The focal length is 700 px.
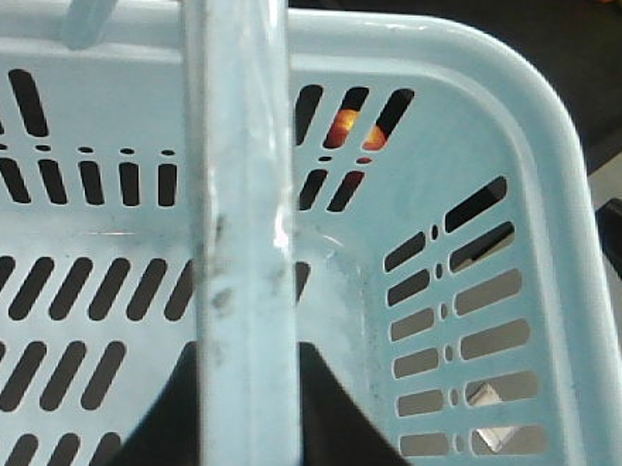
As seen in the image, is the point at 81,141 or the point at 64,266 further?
the point at 64,266

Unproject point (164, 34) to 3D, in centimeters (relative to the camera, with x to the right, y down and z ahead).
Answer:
(-4.7, -6.4, 22.0)

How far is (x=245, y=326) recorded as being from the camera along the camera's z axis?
8.0 centimetres

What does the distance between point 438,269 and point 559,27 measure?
764 millimetres

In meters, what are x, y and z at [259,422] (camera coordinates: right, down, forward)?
(-0.006, 0.021, 0.078)

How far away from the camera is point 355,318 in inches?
13.53

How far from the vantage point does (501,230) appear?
0.257 m

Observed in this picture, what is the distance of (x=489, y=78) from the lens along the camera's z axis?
0.781ft

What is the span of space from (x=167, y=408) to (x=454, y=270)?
20.9 centimetres

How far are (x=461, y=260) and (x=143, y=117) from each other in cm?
13.6

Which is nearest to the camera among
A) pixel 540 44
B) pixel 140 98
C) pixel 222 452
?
pixel 222 452

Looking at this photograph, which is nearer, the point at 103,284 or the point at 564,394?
the point at 564,394

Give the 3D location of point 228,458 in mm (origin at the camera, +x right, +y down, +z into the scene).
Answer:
(-9, 25, 76)

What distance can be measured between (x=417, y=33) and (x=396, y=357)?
146 millimetres

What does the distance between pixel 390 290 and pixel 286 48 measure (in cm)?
24.3

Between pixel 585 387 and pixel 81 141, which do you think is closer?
pixel 585 387

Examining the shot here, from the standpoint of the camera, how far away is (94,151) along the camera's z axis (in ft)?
0.894

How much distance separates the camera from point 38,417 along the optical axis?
304 millimetres

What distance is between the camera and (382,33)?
0.764 ft

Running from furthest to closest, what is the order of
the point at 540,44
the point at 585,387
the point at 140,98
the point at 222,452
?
the point at 540,44
the point at 140,98
the point at 585,387
the point at 222,452

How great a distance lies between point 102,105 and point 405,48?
0.107 metres

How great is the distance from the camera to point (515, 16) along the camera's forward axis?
0.909m

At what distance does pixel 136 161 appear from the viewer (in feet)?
0.926
